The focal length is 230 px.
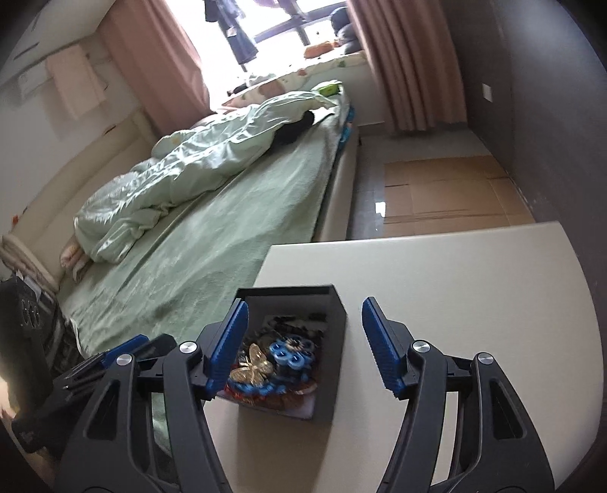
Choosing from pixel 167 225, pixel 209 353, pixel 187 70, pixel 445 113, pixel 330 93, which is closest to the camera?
pixel 209 353

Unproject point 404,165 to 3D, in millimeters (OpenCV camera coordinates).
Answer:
(567, -437, 1176)

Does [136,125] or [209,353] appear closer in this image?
[209,353]

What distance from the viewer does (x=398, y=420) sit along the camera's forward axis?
0.141 m

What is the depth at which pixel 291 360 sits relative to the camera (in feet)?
0.596

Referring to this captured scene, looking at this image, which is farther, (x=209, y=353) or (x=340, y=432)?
(x=340, y=432)

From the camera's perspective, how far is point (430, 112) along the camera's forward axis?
118.5 centimetres

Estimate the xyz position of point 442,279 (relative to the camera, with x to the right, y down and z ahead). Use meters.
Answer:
(0.149, 0.039, 0.217)

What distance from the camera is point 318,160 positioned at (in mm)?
614

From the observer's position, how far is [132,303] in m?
0.407

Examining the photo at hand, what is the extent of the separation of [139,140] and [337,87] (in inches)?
81.04

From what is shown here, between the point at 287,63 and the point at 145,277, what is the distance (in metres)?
2.365

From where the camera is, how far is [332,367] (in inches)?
6.75

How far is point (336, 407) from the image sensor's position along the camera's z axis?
0.561 ft

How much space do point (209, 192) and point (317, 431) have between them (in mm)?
673

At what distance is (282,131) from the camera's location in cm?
68.6

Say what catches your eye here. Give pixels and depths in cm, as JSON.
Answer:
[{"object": "box", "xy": [335, 365], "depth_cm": 18.4}]

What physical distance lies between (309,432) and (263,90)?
193.7 cm
